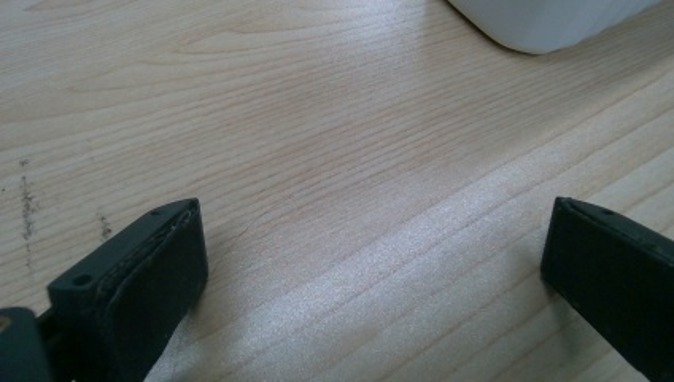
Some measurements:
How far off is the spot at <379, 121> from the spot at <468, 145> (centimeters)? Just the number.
3.2
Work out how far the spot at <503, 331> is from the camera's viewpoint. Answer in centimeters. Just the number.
9.4
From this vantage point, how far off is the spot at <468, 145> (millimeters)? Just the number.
120
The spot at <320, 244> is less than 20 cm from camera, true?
yes
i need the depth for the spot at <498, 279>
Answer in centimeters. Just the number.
10.0
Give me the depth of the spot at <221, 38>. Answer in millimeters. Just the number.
141
